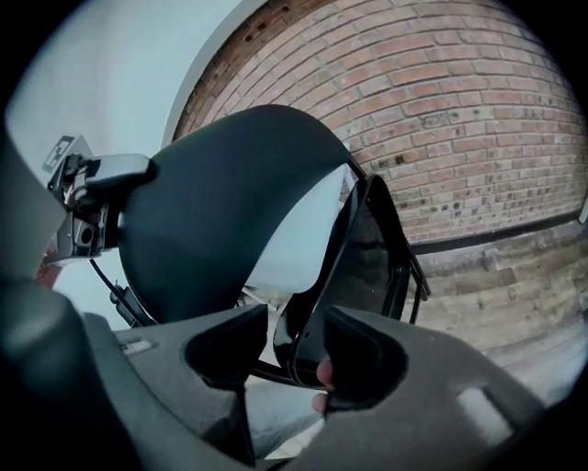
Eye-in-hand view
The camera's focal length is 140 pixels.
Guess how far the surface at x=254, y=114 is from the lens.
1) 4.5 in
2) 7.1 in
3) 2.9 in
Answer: 2)
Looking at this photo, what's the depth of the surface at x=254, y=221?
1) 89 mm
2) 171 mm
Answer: 2)
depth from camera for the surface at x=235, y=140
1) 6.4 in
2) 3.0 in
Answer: 1)
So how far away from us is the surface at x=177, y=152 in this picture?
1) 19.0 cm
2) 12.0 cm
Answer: 2)
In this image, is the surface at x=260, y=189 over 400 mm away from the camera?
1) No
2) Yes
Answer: 1)
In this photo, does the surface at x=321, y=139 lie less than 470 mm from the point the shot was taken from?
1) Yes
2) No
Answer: 1)
